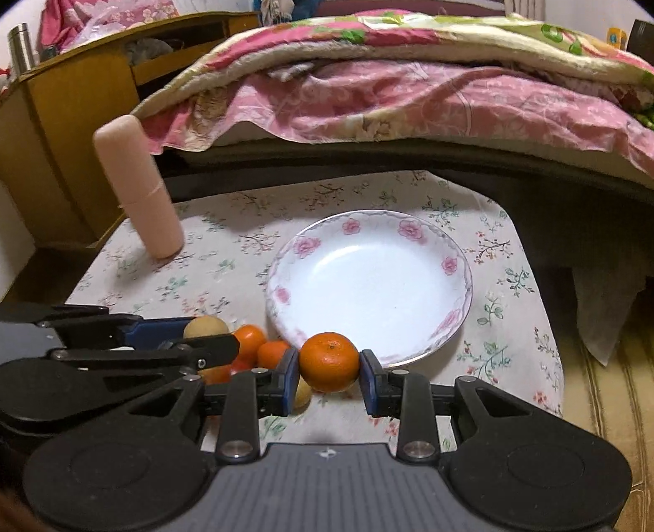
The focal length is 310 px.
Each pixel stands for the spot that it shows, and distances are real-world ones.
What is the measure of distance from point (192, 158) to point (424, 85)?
0.352 meters

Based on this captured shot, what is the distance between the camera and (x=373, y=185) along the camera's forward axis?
39.1cm

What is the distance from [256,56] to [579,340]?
0.786 meters

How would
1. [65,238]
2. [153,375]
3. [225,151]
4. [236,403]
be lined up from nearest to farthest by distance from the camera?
1. [236,403]
2. [153,375]
3. [225,151]
4. [65,238]

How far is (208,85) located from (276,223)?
0.225m

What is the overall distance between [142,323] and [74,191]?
2.371 feet

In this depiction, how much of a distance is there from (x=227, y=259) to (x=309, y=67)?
260 mm

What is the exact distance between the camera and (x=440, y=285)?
281mm

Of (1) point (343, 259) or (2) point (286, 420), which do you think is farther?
(1) point (343, 259)

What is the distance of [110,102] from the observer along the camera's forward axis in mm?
630

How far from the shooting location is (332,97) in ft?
1.112

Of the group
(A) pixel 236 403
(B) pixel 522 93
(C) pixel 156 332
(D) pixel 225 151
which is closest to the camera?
(A) pixel 236 403

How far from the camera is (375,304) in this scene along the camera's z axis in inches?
11.23

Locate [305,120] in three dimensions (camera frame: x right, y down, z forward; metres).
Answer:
(-0.026, -0.178, 0.351)

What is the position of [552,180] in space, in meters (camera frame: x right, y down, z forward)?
(0.316, -0.125, 0.341)

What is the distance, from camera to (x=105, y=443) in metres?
0.045

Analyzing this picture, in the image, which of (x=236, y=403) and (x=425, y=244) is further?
(x=425, y=244)

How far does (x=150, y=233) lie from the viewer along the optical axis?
35.0 centimetres

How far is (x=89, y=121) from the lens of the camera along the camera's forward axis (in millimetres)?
579

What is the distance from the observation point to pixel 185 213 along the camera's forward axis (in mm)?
446

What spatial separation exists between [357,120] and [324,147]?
6.9cm

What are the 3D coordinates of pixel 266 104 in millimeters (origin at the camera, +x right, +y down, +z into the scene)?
(-75, -204, 350)
